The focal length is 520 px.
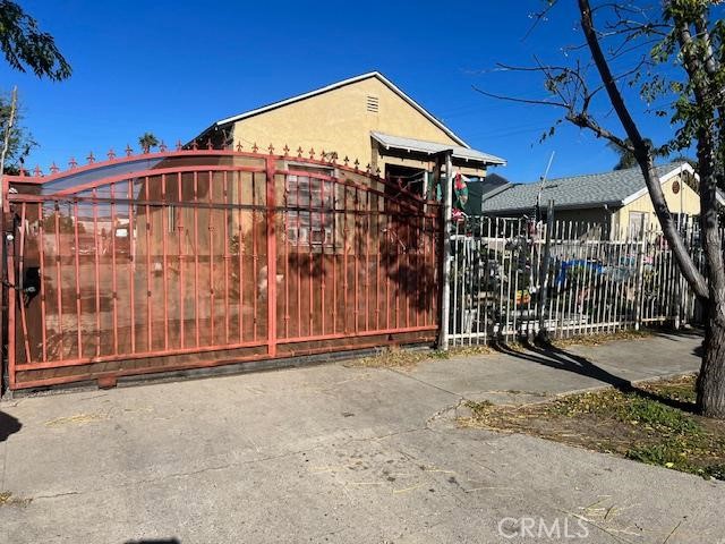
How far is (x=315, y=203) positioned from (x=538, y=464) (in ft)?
12.6

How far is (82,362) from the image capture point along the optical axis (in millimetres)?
5117

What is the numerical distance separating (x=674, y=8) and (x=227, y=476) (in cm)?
486

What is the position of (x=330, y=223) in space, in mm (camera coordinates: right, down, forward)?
(-399, -594, 6430)

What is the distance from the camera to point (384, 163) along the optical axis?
12398mm

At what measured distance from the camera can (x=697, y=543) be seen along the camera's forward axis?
2.95 metres

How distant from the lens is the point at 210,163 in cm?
568

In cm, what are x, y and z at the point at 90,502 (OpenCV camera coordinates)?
(-167, 141, 319)

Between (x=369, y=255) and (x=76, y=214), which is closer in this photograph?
(x=76, y=214)

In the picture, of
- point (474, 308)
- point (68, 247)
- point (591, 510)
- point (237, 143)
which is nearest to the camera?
point (591, 510)

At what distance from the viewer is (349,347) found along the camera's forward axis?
670cm

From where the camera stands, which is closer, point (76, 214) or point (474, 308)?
point (76, 214)

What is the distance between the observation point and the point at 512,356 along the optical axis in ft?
24.4

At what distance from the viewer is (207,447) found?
4016 millimetres

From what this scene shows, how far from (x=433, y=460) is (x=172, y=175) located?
3836mm

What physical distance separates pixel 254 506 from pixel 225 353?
287 centimetres

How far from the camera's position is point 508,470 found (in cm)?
378

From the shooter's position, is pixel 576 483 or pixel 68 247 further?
pixel 68 247

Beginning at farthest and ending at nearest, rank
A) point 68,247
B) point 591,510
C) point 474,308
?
1. point 474,308
2. point 68,247
3. point 591,510

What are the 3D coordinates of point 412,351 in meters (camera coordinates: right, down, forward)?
(0.70, 1.11, 7.23)

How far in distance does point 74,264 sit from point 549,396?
503cm

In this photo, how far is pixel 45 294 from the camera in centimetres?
494

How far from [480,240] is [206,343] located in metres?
4.17
